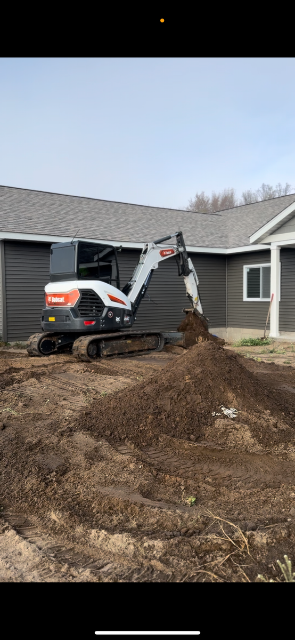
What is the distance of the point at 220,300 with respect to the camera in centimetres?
1742

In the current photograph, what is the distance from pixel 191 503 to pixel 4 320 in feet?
33.8

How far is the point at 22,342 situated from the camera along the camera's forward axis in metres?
12.9

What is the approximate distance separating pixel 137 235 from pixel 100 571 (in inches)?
530

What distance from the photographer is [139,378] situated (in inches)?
302

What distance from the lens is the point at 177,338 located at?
12.1 meters

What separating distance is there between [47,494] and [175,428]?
1.79 meters

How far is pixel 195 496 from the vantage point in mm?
3482

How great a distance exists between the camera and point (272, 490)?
11.6 ft

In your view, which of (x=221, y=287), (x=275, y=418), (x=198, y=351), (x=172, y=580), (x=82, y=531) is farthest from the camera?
(x=221, y=287)

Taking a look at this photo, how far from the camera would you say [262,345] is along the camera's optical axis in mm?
13719

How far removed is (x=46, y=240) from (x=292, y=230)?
24.3 ft

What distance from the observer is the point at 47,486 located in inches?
145

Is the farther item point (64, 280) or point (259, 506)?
point (64, 280)

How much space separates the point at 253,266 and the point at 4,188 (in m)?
9.32

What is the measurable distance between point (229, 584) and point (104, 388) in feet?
18.7

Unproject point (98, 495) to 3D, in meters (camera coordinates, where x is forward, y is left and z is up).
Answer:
(3.49, 0.38, -1.39)

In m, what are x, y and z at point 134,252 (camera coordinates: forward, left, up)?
(15.09, 0.44, 2.31)

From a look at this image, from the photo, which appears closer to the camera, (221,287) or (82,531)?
(82,531)

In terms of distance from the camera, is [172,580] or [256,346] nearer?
[172,580]

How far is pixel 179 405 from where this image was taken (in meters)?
5.22

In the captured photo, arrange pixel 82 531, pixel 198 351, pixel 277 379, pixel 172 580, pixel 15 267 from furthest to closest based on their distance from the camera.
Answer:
pixel 15 267 → pixel 277 379 → pixel 198 351 → pixel 82 531 → pixel 172 580

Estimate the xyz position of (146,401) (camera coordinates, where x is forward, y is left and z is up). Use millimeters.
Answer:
(5379, 16, -994)
